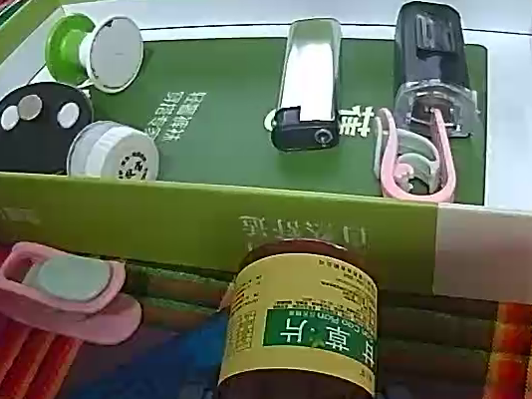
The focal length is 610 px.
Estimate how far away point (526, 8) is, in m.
0.229
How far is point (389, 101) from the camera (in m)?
0.220
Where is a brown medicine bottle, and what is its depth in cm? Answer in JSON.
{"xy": [300, 354], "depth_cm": 10.8}
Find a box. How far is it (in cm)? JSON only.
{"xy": [191, 224], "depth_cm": 16.3}
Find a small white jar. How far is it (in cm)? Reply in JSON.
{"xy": [114, 152], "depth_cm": 18.2}
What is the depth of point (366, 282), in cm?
12.4
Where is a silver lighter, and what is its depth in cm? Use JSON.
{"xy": [310, 85], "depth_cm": 21.6}
